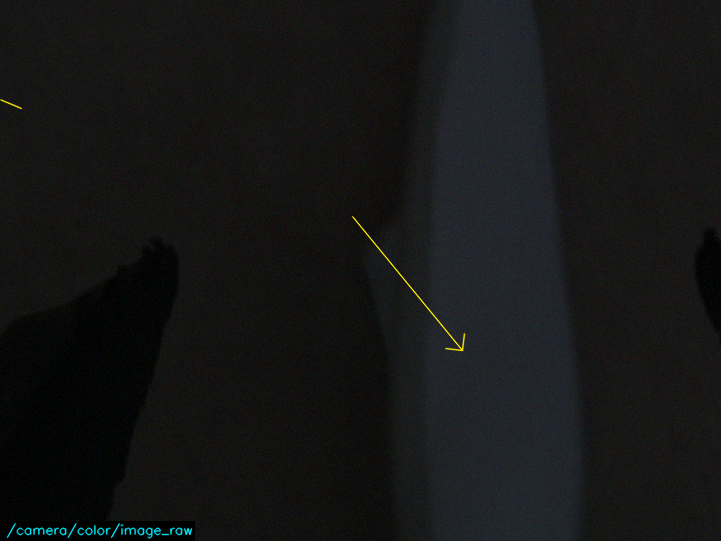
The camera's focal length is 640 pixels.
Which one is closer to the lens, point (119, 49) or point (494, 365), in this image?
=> In the depth comparison of point (119, 49) and point (494, 365), the closer one is point (494, 365).
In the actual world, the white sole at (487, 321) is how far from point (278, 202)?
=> Straight-line distance, the white sole at (487, 321) to point (278, 202): 0.098 metres.
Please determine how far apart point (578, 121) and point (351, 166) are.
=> As the crow flies, point (578, 121) to point (351, 166) is 0.127 metres.
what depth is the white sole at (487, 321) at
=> The z-distance from the camera to the white sole at (487, 321) is 0.227 metres.
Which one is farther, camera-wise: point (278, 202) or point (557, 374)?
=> Depth comparison of point (278, 202) and point (557, 374): the farther is point (278, 202).
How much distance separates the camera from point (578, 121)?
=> Along the camera's viewing axis, point (578, 121) is 0.328 metres out.
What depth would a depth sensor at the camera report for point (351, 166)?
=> From the viewpoint of this photo, point (351, 166) is 0.286 metres away.
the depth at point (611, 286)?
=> The range from the camera to point (611, 286) is 0.296 metres.
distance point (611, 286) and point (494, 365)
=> Between point (611, 286) and point (494, 365), the distance is 0.104 metres.
